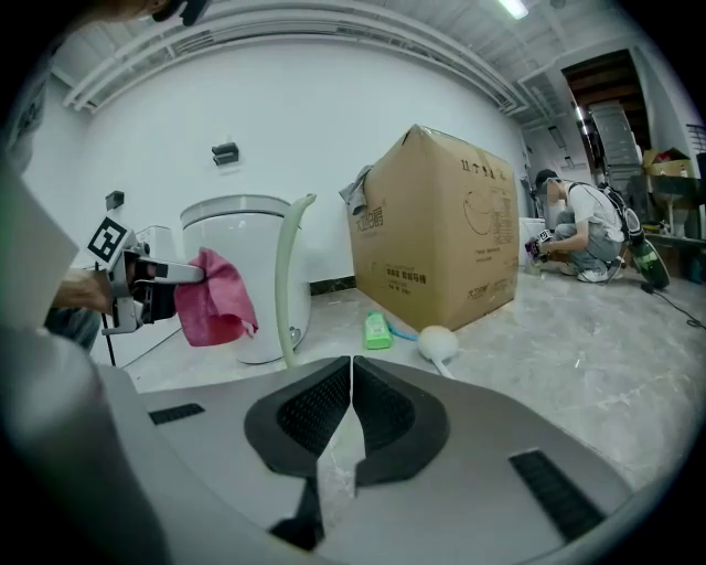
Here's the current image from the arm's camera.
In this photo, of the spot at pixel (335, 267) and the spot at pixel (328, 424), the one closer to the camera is the spot at pixel (328, 424).
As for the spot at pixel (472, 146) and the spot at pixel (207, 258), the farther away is the spot at pixel (472, 146).
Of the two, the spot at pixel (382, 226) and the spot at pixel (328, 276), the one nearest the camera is the spot at pixel (382, 226).
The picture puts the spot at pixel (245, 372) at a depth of forty-two centimetres.
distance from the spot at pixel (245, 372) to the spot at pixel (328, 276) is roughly eighty-three centimetres
